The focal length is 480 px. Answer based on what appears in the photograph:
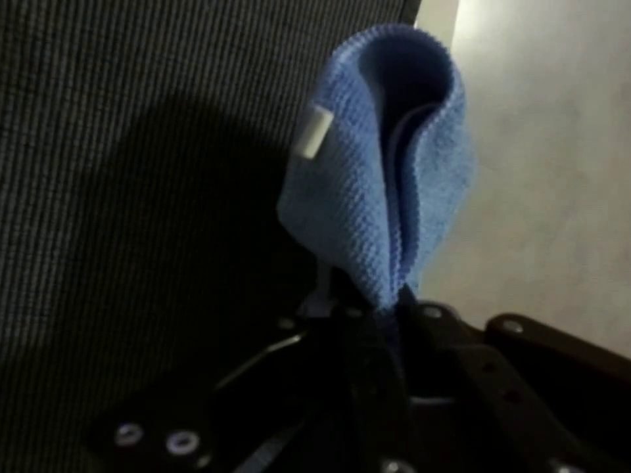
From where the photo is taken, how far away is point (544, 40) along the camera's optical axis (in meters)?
0.28

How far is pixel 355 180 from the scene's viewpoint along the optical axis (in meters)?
0.13

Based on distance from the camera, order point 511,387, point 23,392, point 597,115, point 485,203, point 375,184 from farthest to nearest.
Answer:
point 597,115, point 485,203, point 23,392, point 375,184, point 511,387

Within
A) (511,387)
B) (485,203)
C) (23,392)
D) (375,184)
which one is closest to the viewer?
(511,387)

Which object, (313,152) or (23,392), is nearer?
(313,152)

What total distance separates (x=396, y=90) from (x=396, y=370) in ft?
0.27

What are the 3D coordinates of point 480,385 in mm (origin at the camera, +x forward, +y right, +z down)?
(94, 31, 28)

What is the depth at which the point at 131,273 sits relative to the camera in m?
0.18

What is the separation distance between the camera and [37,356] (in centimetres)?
16.8

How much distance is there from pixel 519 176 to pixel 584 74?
74 mm

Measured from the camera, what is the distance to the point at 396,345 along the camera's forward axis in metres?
0.14

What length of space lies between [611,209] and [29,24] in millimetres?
348

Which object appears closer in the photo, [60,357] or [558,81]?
[60,357]

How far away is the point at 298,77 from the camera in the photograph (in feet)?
0.65

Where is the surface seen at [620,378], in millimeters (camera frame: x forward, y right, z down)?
(105, 63, 30)

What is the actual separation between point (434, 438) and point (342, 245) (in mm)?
60

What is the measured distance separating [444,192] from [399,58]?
4.1 cm

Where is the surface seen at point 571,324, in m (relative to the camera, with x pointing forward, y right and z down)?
(0.340, 0.173, 0.060)

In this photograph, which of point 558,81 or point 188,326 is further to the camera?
point 558,81

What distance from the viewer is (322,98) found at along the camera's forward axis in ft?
0.43

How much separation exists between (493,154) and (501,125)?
1.5 centimetres

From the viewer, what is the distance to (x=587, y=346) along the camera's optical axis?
118 mm

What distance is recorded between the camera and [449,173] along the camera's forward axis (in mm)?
147
